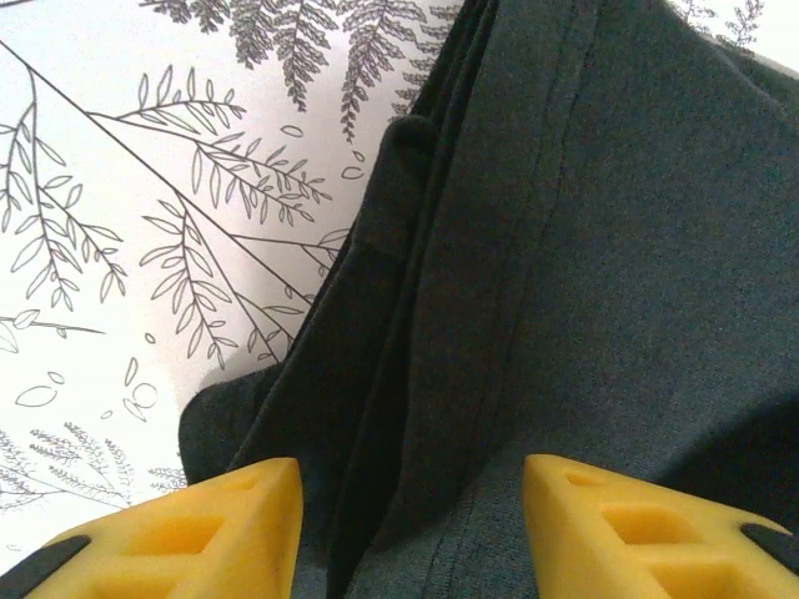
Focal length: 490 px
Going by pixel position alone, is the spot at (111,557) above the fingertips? No.
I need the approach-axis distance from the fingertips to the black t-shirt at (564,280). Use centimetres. It's 4.6 cm.
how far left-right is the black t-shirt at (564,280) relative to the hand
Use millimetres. Roughly 39 mm right for the black t-shirt at (564,280).
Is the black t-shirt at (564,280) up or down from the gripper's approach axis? To aim directly at the black t-shirt at (564,280), the end effector must shift, in its own frame, up.
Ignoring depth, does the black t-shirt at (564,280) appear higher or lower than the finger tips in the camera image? In the camera image, the black t-shirt at (564,280) appears higher than the finger tips.
